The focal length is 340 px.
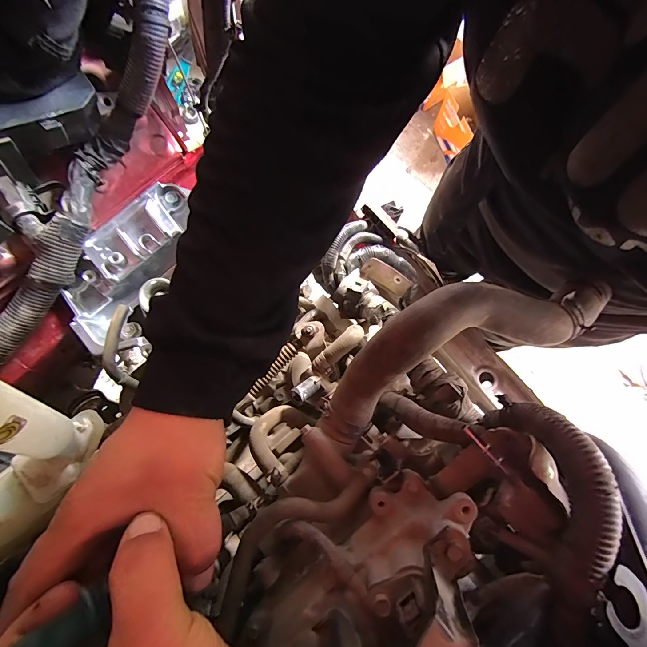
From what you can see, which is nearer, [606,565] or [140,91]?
[606,565]

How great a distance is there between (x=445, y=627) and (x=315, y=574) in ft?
0.455

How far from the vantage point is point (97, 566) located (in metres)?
0.204

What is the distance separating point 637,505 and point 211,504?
266mm

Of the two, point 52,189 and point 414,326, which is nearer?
point 414,326

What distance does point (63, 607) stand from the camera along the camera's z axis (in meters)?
0.183

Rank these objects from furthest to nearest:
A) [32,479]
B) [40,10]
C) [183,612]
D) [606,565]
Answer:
[40,10] > [32,479] > [606,565] > [183,612]

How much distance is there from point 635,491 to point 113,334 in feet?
1.445

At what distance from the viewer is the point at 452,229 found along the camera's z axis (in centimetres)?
40.5

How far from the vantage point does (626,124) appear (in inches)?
6.62

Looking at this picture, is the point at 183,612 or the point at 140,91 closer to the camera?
the point at 183,612

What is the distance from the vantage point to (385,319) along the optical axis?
450 mm

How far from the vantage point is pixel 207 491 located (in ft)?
0.685

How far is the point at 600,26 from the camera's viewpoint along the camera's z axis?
0.519 ft

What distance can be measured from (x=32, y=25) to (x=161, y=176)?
0.190 meters

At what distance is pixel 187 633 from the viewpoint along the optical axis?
0.151m

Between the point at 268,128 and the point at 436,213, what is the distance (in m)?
0.480

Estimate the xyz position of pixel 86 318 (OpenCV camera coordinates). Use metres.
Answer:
(-0.307, -0.007, 0.443)

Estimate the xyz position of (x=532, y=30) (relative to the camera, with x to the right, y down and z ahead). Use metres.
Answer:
(0.105, -0.147, 0.172)

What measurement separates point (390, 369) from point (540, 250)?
0.206m

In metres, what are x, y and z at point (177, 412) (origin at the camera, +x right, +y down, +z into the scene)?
(-0.094, 0.057, 0.220)

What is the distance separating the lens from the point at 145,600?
0.154 metres

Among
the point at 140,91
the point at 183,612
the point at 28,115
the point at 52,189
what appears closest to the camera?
the point at 183,612
